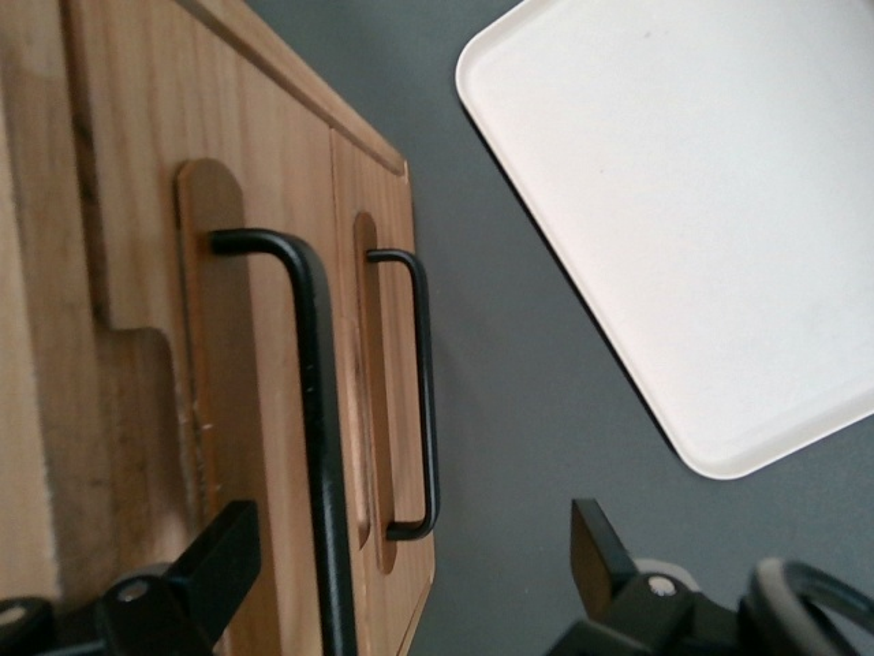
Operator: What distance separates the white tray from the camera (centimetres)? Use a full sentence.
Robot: The depth at the white tray is 37.7 cm.
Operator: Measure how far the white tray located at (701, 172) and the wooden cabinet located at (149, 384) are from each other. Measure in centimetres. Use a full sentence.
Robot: The white tray located at (701, 172) and the wooden cabinet located at (149, 384) sit about 37.9 cm from each other.
